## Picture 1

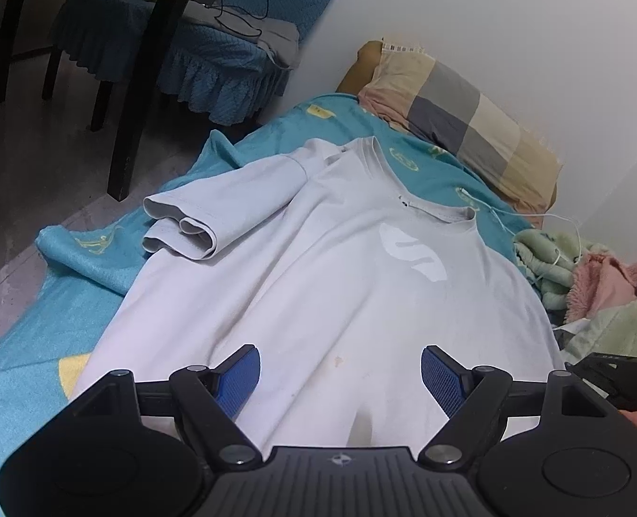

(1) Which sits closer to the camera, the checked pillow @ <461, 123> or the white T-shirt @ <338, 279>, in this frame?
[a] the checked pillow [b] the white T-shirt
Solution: [b]
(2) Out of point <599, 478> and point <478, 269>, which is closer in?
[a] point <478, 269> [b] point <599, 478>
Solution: [b]
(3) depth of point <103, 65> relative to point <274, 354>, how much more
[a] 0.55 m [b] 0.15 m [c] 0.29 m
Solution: [a]
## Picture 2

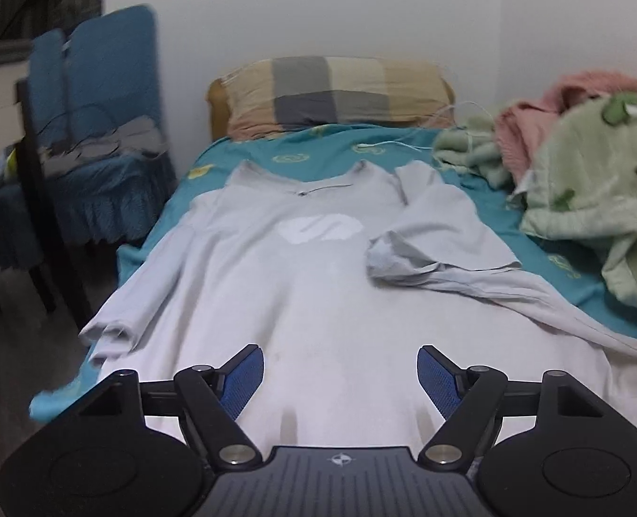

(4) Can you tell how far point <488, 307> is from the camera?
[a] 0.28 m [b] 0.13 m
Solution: [a]
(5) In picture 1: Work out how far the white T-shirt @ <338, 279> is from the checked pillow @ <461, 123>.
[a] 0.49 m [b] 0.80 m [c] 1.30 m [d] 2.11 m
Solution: [b]
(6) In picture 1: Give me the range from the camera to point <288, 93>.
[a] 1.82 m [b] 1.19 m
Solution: [b]
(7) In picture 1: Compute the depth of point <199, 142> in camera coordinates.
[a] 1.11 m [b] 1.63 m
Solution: [a]
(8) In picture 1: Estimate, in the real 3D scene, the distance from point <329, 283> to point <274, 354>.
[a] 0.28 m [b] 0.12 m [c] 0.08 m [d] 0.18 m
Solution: [c]
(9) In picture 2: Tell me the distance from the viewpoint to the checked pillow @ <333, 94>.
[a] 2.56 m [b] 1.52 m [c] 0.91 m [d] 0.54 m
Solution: [c]
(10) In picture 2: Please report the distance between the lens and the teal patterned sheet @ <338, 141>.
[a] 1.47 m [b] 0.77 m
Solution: [b]
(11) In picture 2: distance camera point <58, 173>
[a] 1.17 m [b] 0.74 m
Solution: [b]
